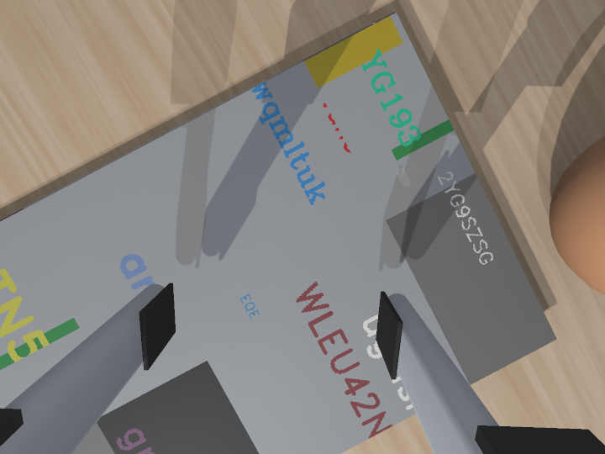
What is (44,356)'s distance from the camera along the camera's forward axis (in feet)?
0.40

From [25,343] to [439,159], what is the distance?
175mm

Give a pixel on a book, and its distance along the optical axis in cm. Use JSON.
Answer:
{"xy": [274, 261], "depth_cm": 12.2}

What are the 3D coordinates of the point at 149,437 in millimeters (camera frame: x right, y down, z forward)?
(-60, 83, 124)

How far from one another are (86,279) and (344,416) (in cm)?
11.4

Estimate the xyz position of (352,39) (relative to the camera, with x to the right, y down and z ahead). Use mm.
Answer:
(19, -71, 119)

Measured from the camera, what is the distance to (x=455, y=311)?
0.12 m

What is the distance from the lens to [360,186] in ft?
0.40

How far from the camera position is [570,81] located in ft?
0.43

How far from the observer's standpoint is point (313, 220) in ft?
0.40

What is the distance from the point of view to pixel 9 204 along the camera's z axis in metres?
0.13

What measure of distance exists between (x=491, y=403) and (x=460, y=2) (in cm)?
17.1

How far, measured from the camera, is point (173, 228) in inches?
4.75

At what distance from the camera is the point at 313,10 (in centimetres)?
12.8

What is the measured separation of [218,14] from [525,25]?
127 millimetres
